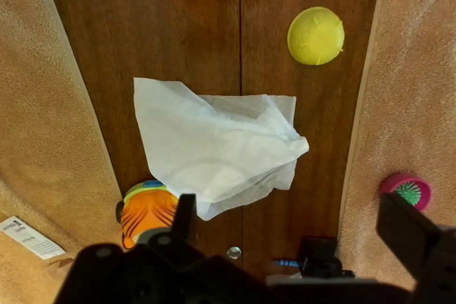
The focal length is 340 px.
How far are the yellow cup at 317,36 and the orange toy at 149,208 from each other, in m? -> About 0.263 meters, straight-line.
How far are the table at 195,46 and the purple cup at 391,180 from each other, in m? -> About 0.299 meters, straight-line.
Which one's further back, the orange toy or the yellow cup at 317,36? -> My answer is the orange toy.
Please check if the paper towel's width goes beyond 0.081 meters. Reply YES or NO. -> YES
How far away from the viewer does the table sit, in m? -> Roughly 0.372 meters.
